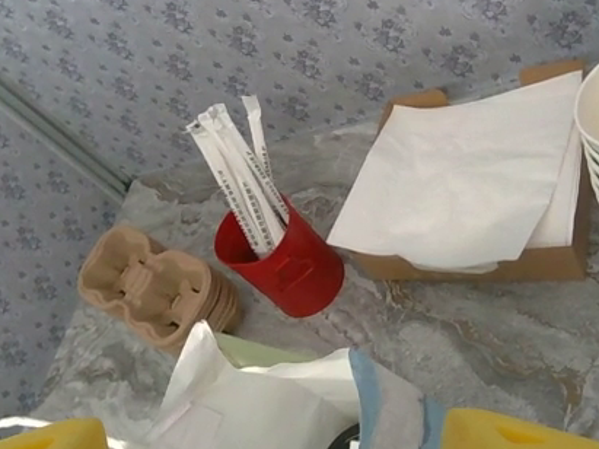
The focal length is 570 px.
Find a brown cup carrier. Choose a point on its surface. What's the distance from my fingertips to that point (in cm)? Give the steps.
Where the fingertips would meet: at (273, 439), depth ≈ 9.3 cm
Brown cup carrier: at (159, 289), depth ≈ 66.6 cm
Forward = object depth - fingertip depth = 66.6 - 9.3 = 57.3 cm
Right of the fingertips ≈ -12.7 cm
Down from the fingertips ≈ 4.1 cm
Total distance = sqrt(forward^2 + right^2 + down^2) = sqrt(57.3^2 + (-12.7)^2 + 4.1^2) = 58.8 cm
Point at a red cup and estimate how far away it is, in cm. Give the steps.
Pixel: (302, 273)
Edges: (255, 288), (306, 224)
Span in the image = sqrt((306 - 255)^2 + (288 - 224)^2) = 82 px
Physical span ≈ 8.4 cm
Distance from the camera = focal length * physical span / span in the image = 570 * 8.4 / 82 = 58.4 cm
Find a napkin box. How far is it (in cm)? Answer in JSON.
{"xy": [538, 263], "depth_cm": 47.6}
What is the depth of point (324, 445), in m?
0.41
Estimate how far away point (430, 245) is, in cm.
53.4
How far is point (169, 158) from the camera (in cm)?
99.1
